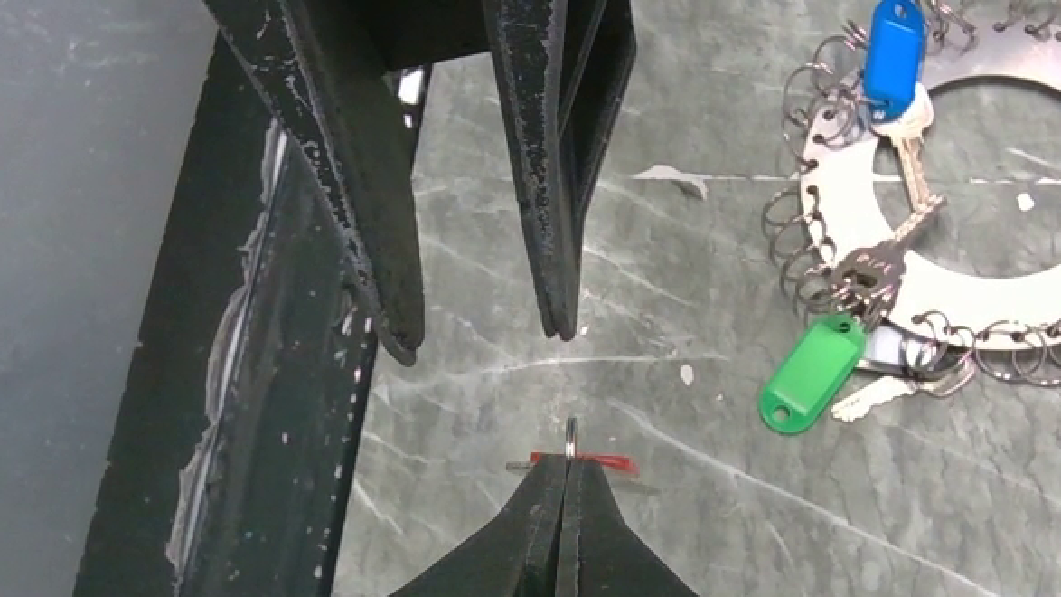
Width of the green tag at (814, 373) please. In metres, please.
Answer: 0.021 metres.
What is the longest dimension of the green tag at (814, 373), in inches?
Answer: 1.9 inches.
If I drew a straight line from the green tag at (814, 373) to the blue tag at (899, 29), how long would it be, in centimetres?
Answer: 13.8 centimetres.
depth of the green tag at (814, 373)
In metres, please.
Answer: 0.289 metres.
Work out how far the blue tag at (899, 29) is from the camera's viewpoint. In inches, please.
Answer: 11.8 inches.
